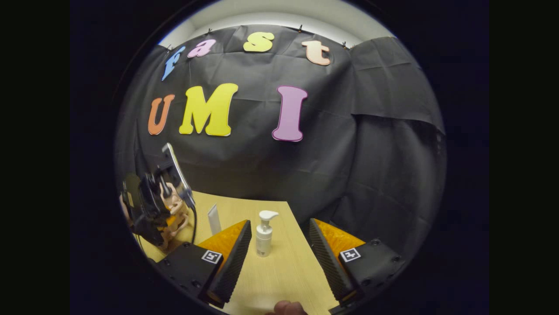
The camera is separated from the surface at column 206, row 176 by 0.777m.
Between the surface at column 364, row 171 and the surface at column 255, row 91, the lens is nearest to the surface at column 255, row 91.
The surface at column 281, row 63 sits 0.632m from the camera.
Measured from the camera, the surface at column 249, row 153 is 0.753m away.
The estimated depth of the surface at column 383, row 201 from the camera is 0.630m.
